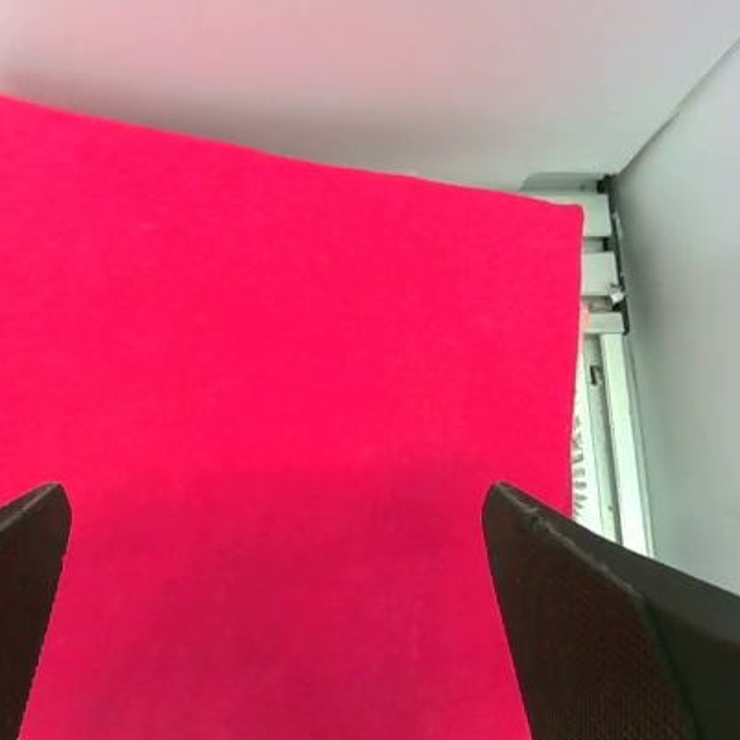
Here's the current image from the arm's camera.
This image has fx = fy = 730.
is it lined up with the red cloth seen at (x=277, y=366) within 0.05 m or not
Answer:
no
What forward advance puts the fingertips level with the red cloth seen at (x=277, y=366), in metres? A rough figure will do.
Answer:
approx. 0.10 m
